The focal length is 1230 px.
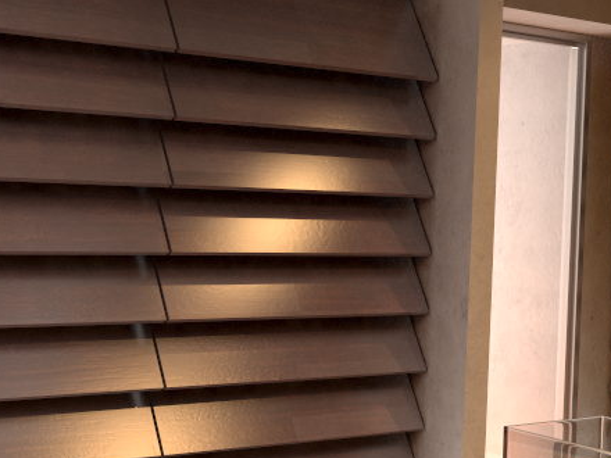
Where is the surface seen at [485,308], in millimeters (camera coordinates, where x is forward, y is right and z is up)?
(3931, 569, -253)

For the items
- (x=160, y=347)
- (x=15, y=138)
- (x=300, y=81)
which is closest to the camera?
(x=15, y=138)

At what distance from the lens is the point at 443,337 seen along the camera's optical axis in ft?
13.0

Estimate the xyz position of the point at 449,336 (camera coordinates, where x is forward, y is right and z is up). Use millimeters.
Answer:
(3955, 458, -343)

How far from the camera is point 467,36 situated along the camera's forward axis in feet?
12.8

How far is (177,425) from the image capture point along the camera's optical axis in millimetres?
3517

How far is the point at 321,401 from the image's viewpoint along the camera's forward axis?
12.6ft

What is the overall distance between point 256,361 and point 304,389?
0.25 meters

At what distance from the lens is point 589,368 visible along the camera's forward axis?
16.4 ft

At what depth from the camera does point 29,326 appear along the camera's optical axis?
3.21 meters

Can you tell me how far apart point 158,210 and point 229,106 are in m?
0.37

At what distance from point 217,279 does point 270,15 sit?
81 centimetres

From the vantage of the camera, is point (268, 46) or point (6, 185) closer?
point (6, 185)

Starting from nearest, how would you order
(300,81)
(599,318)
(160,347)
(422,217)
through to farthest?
1. (160,347)
2. (300,81)
3. (422,217)
4. (599,318)

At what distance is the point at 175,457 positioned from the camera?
11.7 ft

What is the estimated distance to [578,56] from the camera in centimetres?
491

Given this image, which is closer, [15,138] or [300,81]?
[15,138]

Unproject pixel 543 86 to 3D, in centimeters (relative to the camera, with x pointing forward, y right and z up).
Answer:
(481, 93, 55)

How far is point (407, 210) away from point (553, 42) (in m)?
1.21

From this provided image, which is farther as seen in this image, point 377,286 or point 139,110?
point 377,286

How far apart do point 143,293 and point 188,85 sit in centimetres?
61

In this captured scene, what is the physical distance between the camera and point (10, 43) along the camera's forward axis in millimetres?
3217

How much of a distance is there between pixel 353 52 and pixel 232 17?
43 cm
